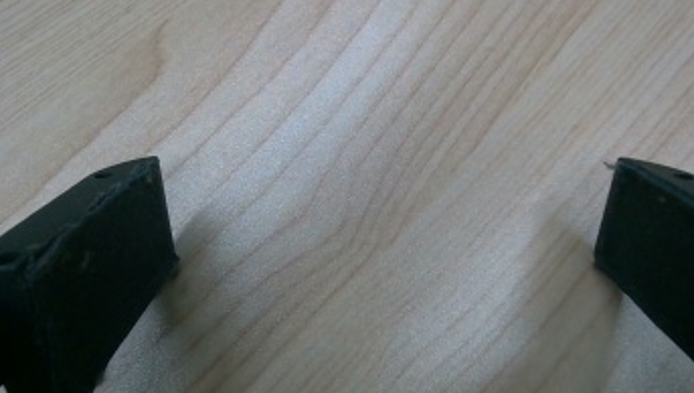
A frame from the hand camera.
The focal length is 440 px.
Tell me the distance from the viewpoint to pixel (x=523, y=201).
Somewhere near 0.102 meters.

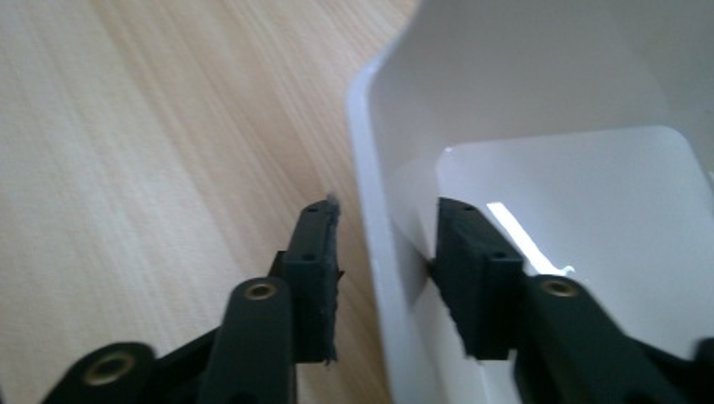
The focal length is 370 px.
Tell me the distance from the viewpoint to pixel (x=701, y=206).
Somewhere near 0.162 meters.

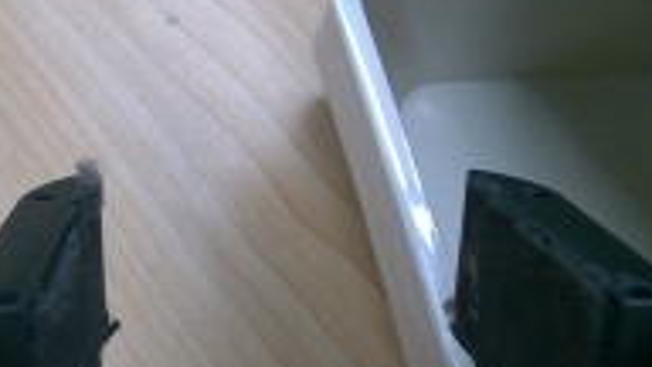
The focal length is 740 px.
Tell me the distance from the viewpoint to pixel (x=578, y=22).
Somewhere near 0.228 meters.

